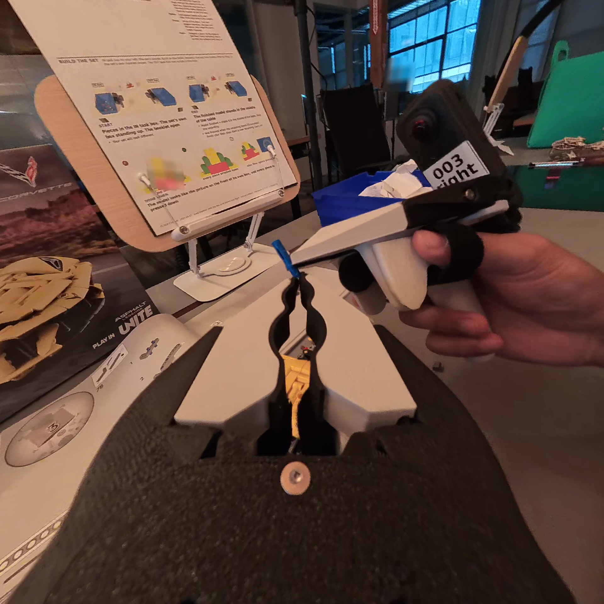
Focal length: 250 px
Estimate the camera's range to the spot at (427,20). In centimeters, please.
486.6 cm.
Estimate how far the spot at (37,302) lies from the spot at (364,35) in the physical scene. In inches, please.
276.4 in.
